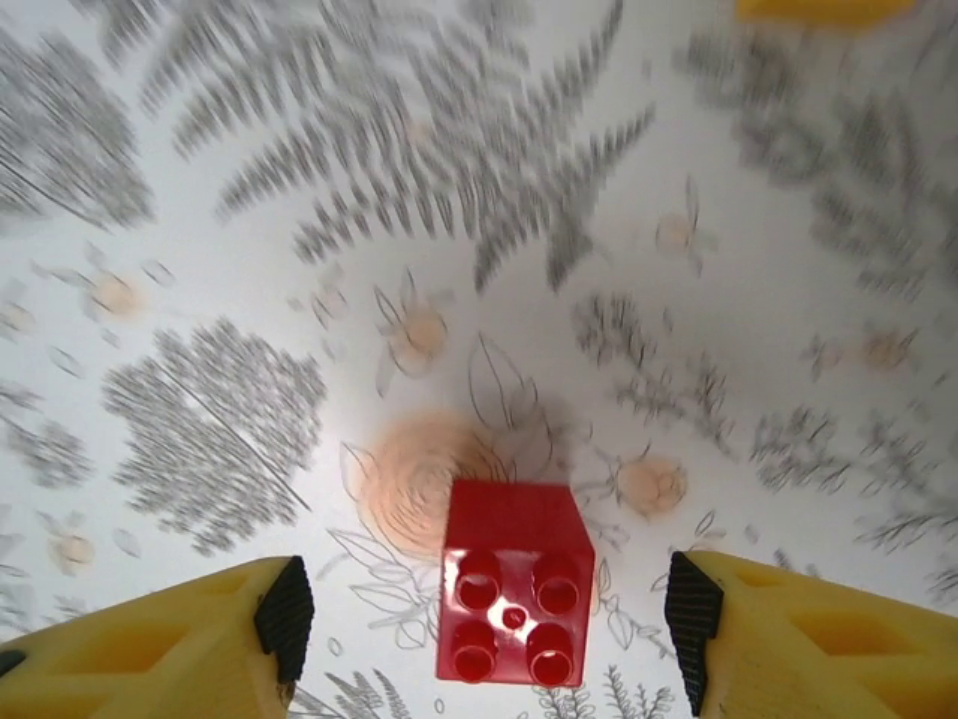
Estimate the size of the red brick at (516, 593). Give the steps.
True span ≈ 4.7 cm
Opposite edges: (512, 684), (522, 483)
Span in pixels = sqrt((522 - 512)^2 + (684 - 483)^2) = 201 px
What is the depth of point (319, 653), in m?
0.164
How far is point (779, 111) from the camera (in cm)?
14.3
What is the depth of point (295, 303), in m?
0.149
